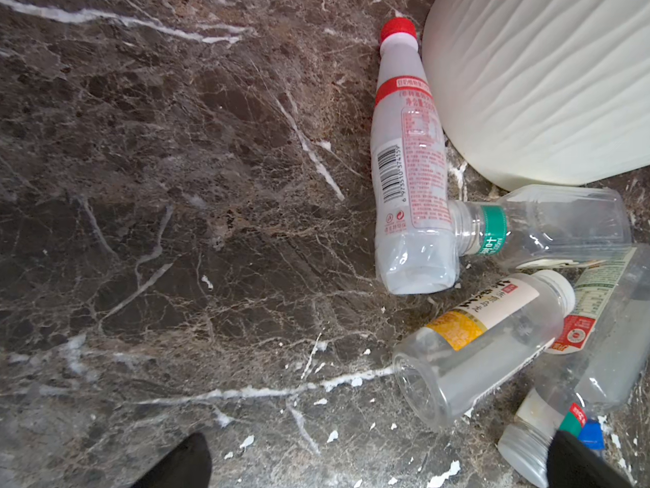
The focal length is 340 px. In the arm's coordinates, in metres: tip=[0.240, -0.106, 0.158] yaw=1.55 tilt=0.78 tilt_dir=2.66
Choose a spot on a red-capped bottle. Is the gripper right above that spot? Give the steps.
Red-capped bottle: pixel (410, 170)
Where the gripper would land: (288, 383)
Offset right in the picture ≈ 0.062 m
Offset up in the picture ≈ 0.127 m
Picture right, in the arm's axes = (cos(yaw), sin(yaw)) = (cos(1.55), sin(1.55)) = (0.021, 1.000)
Picture up, in the arm's axes = (-sin(yaw), cos(yaw)) = (-1.000, 0.021)
Move = offset right · picture right + offset up · picture up = 0.062 · (0.021, 1.000) + 0.127 · (-1.000, 0.021) = (-0.126, 0.065) m
Goal = tip + move = (0.240, -0.106) + (-0.126, 0.065) = (0.114, -0.041) m
Length of the move = √((-0.126)² + 0.065²) = 0.142 m
Lined up (within 0.02 m)? 0.142 ≥ 0.02, so no
